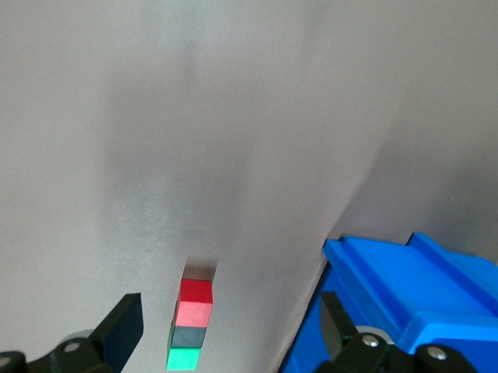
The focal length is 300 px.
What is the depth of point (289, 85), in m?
0.276
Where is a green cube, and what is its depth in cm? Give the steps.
Location: (182, 359)
Edge pixels: (167, 358), (198, 359)
Size in the image = sqrt((198 - 167)**2 + (359 - 358)**2) = 31 px
True size ~ 3.5 cm
Distance = focal length * true size / size in the image = 300 * 3.5 / 31 = 33.9 cm
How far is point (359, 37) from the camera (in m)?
0.270
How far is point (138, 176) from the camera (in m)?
0.284
